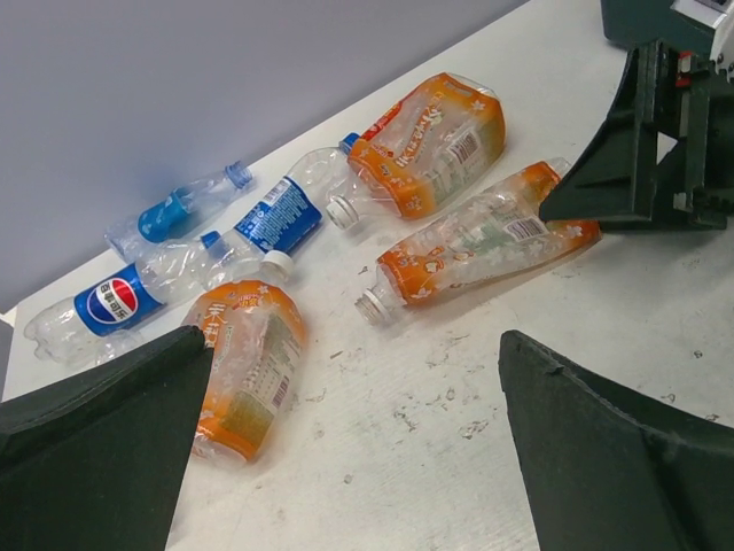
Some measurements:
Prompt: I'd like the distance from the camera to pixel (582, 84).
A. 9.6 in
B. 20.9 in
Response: B.

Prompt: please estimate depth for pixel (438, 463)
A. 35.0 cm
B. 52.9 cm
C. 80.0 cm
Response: A.

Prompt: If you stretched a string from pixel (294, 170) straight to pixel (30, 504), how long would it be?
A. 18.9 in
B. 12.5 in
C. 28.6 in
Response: A.

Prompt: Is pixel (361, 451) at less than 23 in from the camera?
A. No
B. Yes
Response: B.

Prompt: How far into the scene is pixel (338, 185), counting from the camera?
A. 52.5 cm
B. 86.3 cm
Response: A.

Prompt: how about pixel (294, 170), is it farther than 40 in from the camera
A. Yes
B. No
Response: B.

